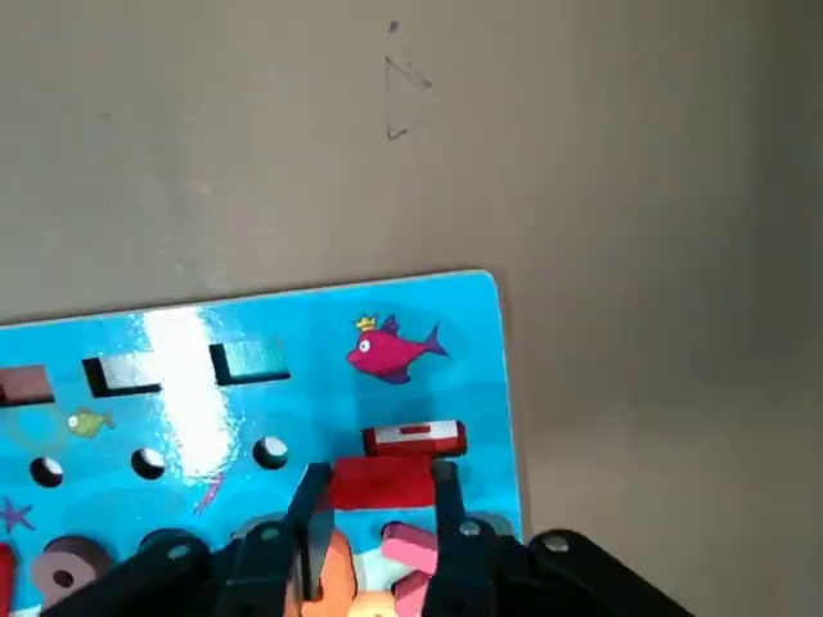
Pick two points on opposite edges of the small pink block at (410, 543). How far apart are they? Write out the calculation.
Actual size ≈ 1.2 cm
Edges: (405, 563), (416, 528)
Apparent size = √((416 − 405)² + (563 − 528)²) = 37 px
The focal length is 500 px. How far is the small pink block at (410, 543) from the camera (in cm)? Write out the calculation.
Depth = focal length × actual size ÷ apparent size = 500 × 1.2 ÷ 37 = 16.2 cm
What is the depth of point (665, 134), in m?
0.138
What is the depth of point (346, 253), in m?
0.153
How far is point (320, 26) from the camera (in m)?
0.138
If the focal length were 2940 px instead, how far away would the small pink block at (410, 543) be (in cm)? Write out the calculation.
Depth = focal length × actual size ÷ apparent size = 2940 × 1.2 ÷ 37 = 95.4 cm
